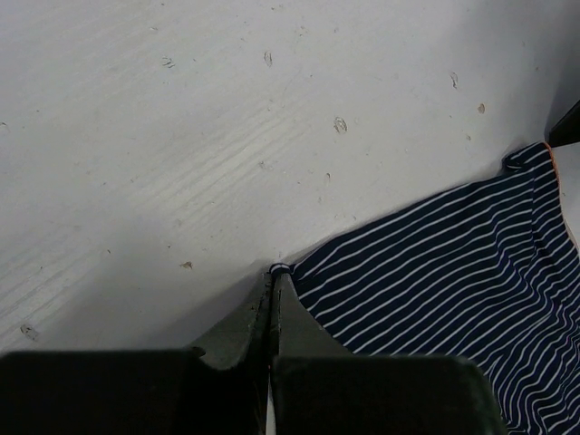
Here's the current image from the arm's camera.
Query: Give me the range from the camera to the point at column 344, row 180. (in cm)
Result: 17.2
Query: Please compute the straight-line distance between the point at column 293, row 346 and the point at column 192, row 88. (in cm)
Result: 11.3
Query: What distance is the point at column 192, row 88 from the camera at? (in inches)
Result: 5.6
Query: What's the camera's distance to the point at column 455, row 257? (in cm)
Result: 19.5
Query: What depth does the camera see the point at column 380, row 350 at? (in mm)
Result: 173
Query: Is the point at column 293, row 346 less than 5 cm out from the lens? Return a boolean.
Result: False
